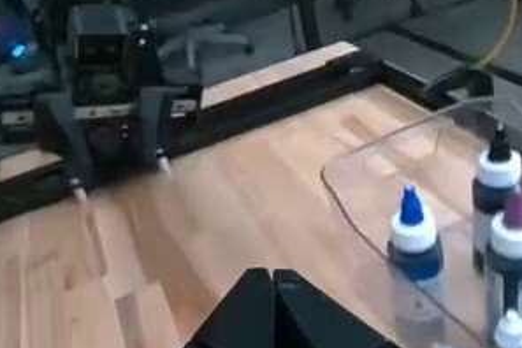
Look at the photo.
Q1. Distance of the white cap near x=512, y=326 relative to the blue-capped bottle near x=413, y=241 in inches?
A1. 2.9 inches

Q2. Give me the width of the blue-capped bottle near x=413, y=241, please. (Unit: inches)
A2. 1.3 inches

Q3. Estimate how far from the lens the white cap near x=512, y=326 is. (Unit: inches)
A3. 13.3 inches

